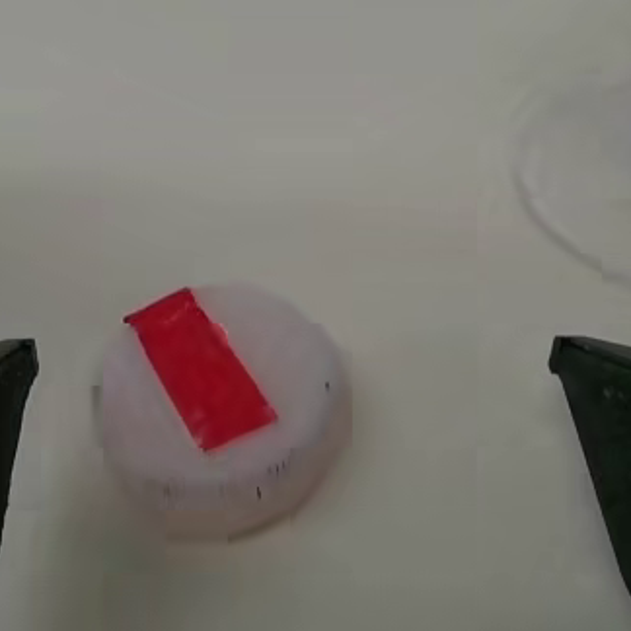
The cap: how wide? Probably around 37 mm.
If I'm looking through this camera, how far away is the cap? I'd estimate 108 mm.
